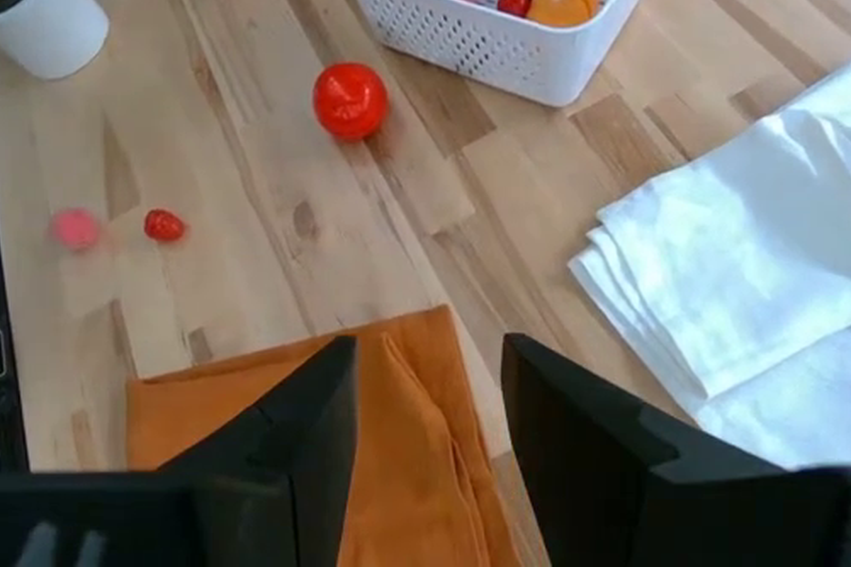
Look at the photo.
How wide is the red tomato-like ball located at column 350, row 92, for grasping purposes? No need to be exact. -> 5cm
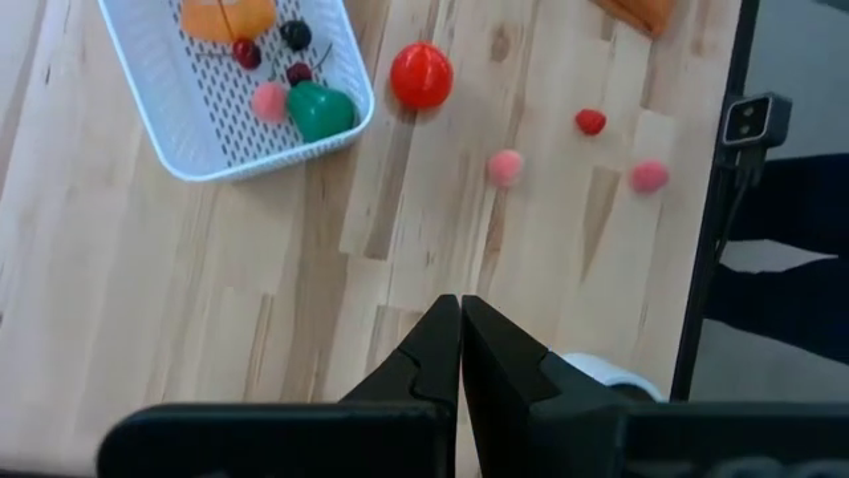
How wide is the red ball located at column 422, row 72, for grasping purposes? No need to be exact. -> 5cm
